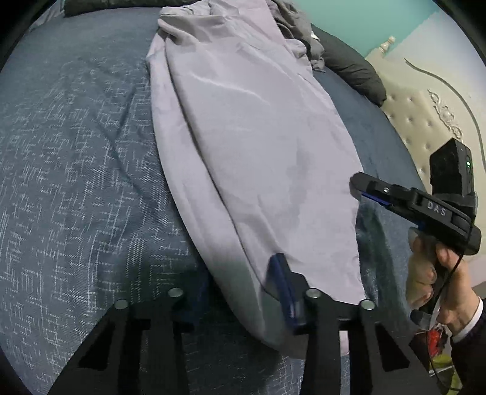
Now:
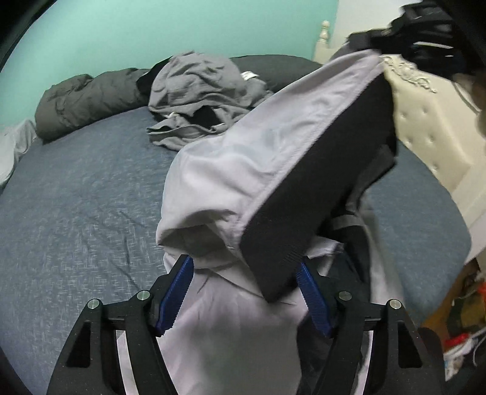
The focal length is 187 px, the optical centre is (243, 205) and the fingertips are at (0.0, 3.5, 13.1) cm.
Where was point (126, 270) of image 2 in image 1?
[114, 136]
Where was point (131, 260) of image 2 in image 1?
[126, 122]
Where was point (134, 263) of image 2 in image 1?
[131, 127]
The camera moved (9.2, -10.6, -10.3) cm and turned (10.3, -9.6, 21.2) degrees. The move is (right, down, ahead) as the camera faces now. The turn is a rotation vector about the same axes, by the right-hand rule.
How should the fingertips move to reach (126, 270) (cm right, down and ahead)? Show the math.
Match in image 1: (114, 136)
Lens distortion: too large to triangulate
Depth ≈ 25.9 cm
Right of the camera ≈ -19.9 cm
Down from the camera ≈ 11.1 cm
Offset = (right, down, depth) - fingertips = (-19.9, 11.1, 25.9) - (0.0, 3.5, 13.1) = (-19.9, 7.6, 12.8) cm
Would closing now pinch that exact spot? no
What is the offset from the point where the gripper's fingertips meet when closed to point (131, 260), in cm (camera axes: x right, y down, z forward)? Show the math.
Match in image 1: (126, 122)
Lens distortion: too large to triangulate
Depth ≈ 27.2 cm
Right of the camera ≈ -19.5 cm
Down from the camera ≈ 9.5 cm
Offset = (right, down, depth) - fingertips = (-19.5, 9.5, 27.2) - (0.0, 3.5, 13.1) = (-19.5, 6.0, 14.1) cm
Would closing now pinch that exact spot? no
